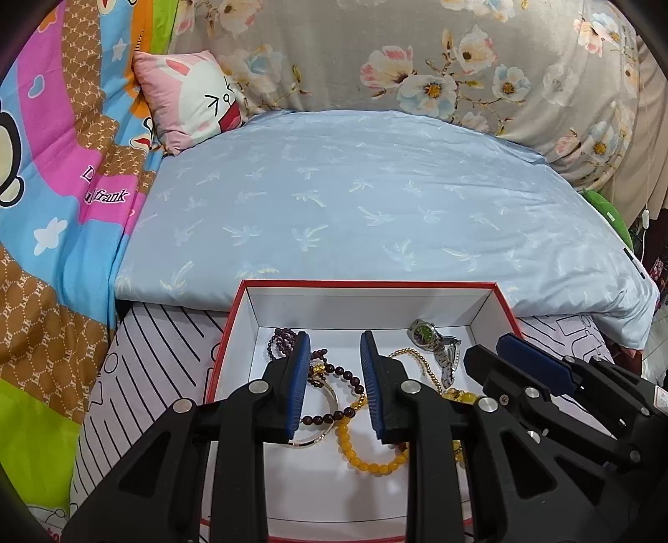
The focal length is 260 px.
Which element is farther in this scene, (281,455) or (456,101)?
(456,101)

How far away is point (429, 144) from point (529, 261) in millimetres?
491

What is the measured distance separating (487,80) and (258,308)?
1.014 meters

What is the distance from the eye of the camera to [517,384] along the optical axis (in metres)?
0.083

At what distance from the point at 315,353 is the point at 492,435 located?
170mm

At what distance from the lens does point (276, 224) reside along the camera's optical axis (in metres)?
0.300

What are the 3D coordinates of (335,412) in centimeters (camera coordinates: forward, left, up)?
(17.5, -0.1, -10.8)

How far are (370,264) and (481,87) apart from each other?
897 mm

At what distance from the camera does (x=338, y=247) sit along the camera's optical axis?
276mm

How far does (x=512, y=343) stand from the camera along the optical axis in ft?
0.390

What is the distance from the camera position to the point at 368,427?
6.78 inches

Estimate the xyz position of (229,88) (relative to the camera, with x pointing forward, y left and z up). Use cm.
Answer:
(63.8, 34.5, 60.3)

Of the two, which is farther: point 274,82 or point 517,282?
point 274,82

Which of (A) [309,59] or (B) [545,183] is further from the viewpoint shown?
(A) [309,59]

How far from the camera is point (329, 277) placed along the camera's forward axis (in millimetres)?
243

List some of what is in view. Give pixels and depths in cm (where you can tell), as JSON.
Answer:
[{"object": "light blue quilt", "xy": [368, 200], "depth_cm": 35.2}, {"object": "red-rimmed white box", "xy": [368, 285], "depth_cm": 20.3}, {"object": "dark bead bracelet", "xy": [334, 369]}, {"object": "silver watch", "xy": [436, 344], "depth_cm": 22.0}, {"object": "colourful cartoon blanket", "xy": [54, 200]}, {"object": "yellow bead bracelet", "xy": [358, 452]}]

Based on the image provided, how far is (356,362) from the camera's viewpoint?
215 millimetres

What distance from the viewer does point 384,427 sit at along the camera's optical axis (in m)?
0.065
